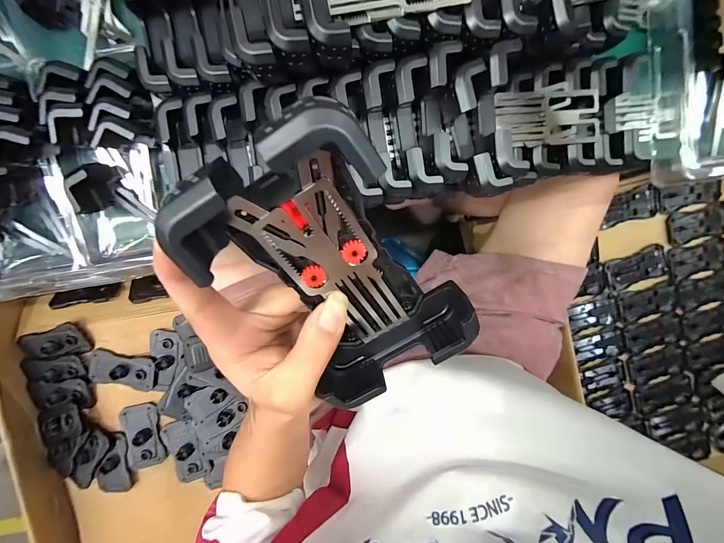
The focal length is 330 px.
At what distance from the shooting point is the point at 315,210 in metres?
0.149

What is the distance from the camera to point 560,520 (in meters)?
0.217

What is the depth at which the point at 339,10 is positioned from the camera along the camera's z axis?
21.7 cm

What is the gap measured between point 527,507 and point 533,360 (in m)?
0.262

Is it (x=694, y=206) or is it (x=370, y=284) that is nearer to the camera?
(x=370, y=284)

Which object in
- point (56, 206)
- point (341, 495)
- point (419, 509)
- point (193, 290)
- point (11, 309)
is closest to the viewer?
point (193, 290)

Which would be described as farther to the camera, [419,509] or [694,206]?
[694,206]

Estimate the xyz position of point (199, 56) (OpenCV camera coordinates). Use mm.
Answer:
(-117, -154, 235)

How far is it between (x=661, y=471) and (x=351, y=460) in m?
0.285

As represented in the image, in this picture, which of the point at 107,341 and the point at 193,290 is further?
the point at 107,341

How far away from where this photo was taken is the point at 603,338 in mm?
605

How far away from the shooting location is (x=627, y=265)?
0.593 meters

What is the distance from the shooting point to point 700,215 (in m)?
0.585

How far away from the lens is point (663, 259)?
0.591 meters

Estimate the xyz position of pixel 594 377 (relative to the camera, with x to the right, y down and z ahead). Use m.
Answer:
(0.433, 0.198, 0.612)

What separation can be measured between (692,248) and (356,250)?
0.743 metres

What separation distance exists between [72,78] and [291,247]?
0.903ft

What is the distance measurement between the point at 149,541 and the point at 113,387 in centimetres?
33.0

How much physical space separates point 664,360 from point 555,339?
33.8 centimetres

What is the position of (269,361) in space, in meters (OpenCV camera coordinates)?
(-0.051, 0.050, 0.181)

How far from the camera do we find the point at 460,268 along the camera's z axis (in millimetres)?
547

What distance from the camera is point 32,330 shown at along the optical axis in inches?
22.65

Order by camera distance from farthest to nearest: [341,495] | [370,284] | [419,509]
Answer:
1. [341,495]
2. [419,509]
3. [370,284]
